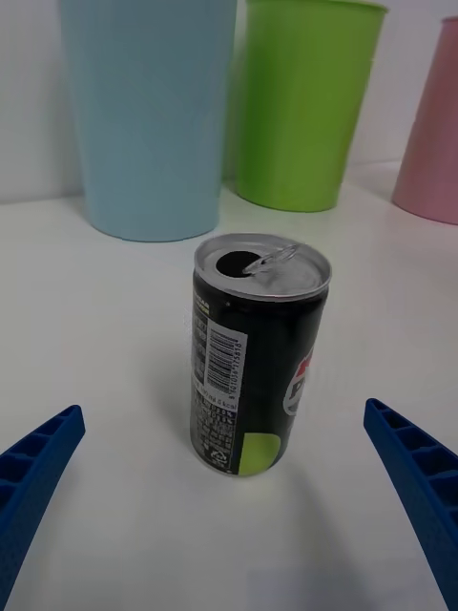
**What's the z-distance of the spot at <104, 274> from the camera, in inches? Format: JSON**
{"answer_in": 13.0}

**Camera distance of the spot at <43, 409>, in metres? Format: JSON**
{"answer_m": 0.205}

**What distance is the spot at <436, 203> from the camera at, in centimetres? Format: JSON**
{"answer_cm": 49.8}

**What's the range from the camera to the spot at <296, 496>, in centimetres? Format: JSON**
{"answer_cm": 17.1}

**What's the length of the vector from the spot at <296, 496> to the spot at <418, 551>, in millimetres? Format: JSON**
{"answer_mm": 53}

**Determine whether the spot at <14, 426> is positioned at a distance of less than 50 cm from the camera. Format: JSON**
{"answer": true}

